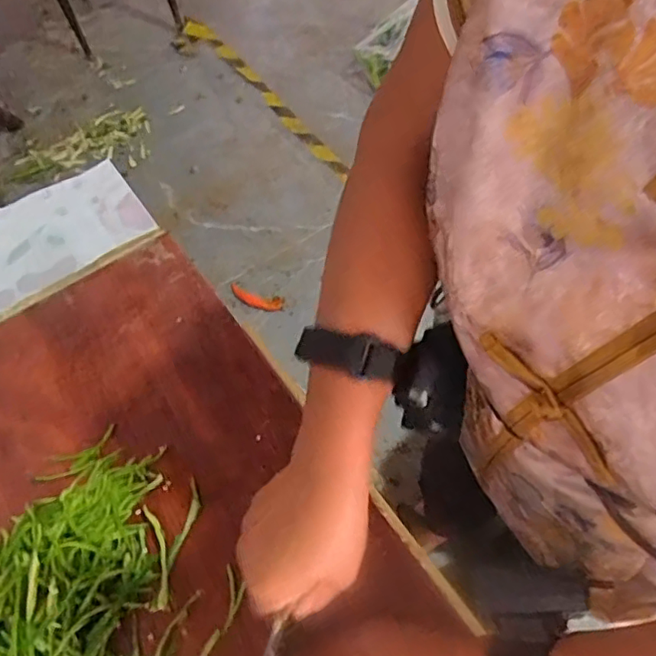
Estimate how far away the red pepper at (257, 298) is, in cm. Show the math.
Endpoints: (231, 289), (284, 306)
True size ≈ 13.8 cm
Size in the image = √((284 - 231)² + (306 - 289)²) = 56 px
Focal length ≈ 580 px
Depth = focal length × true size / size in the image = 580 × 13.8 / 56 = 142.9 cm
